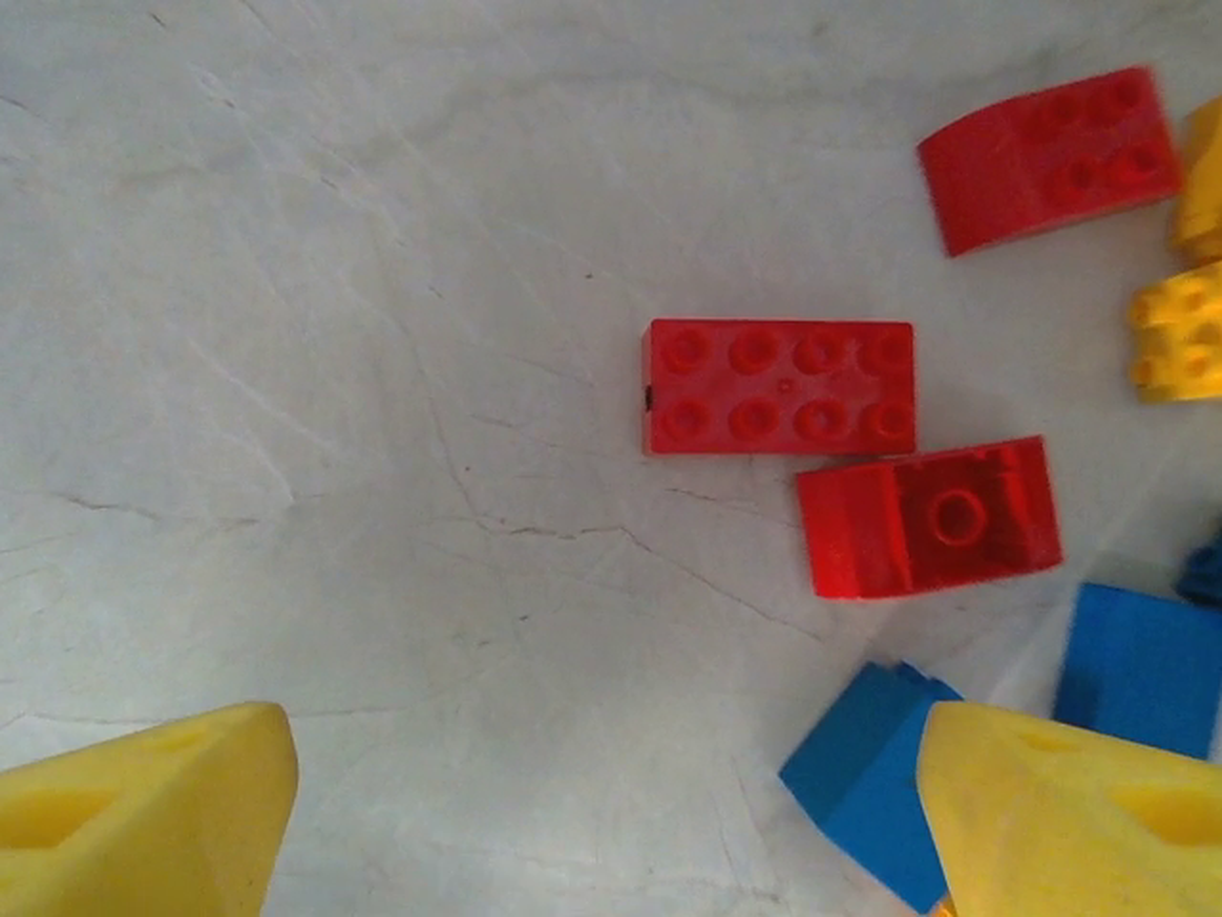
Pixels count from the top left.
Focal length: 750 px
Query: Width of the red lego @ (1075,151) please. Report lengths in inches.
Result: 1.3 inches.
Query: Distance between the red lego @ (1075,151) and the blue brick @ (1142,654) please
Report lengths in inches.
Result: 4.9 inches.
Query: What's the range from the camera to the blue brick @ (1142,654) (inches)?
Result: 7.2 inches.
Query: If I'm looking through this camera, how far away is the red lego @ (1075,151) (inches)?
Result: 7.1 inches.
